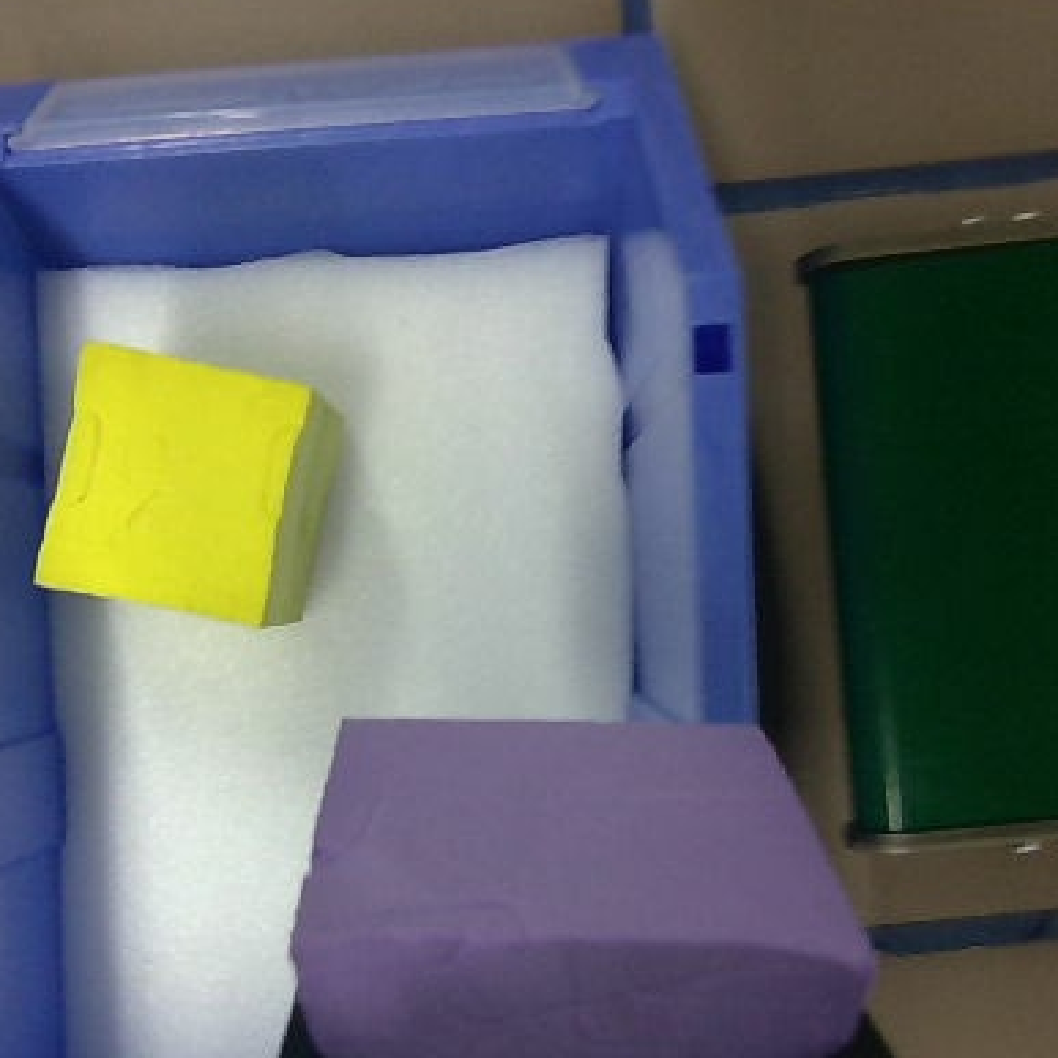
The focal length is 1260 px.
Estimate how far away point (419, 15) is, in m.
0.41
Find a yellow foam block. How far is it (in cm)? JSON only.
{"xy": [195, 479], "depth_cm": 31.7}
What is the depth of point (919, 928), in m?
0.40
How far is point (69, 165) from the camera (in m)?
0.34
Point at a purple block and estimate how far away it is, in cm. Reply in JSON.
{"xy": [583, 958], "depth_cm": 13.0}
